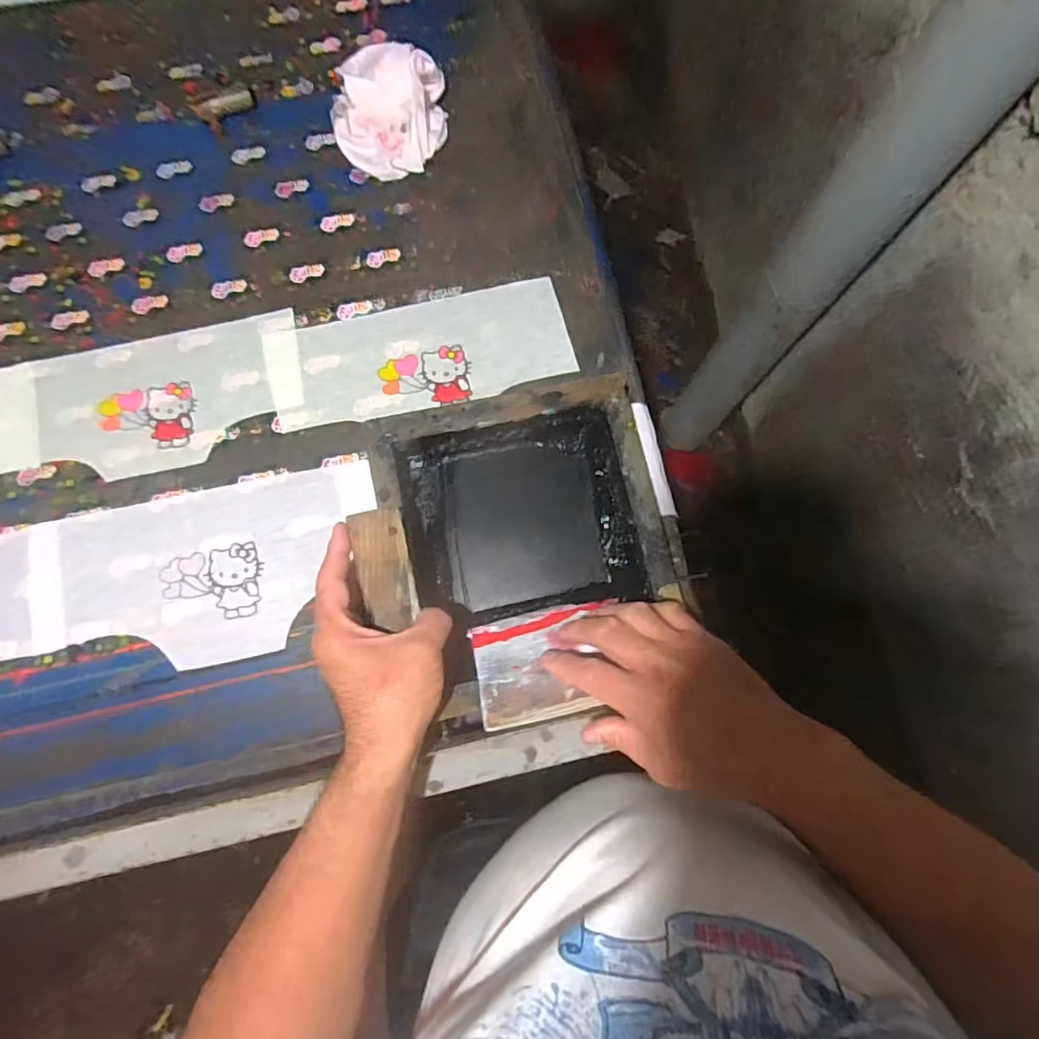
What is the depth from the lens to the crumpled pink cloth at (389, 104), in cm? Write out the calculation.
Edge pixels: (387, 42), (387, 182)
Actual size across the line of sight ~ 14.2 cm
Size in the image = 182 - 42 = 140 px
Focal length ~ 570 px
Distance from the camera = focal length * actual size / size in the image = 570 * 14.2 / 140 = 57.8 cm
